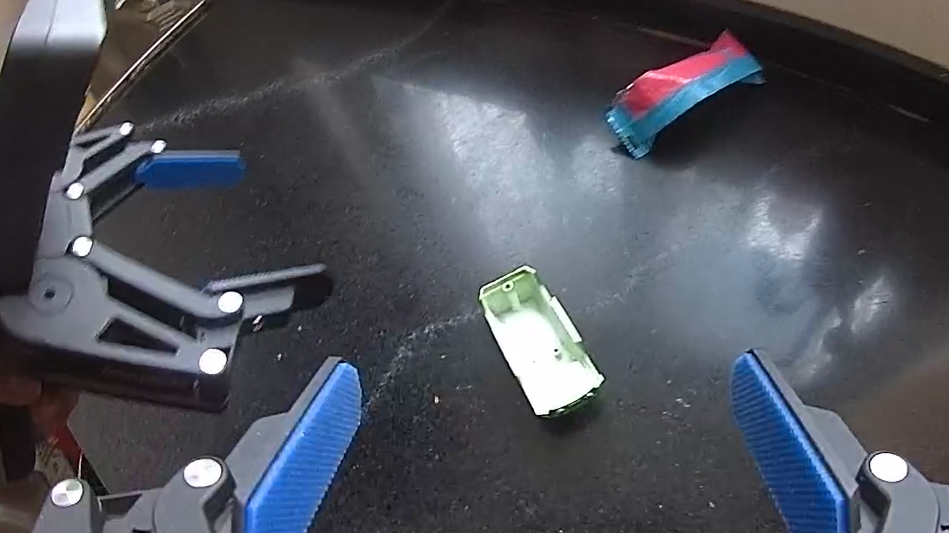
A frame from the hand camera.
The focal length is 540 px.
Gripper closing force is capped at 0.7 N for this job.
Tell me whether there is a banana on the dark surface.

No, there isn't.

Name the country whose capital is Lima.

Peru

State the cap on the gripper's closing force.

The gripper's closing force is capped at 0.7 N.

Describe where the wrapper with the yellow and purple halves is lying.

It's red and blue, at the upper right.

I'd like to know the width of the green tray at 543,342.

around 1.4 inches

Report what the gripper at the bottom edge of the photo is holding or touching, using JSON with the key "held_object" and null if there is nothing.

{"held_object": null}

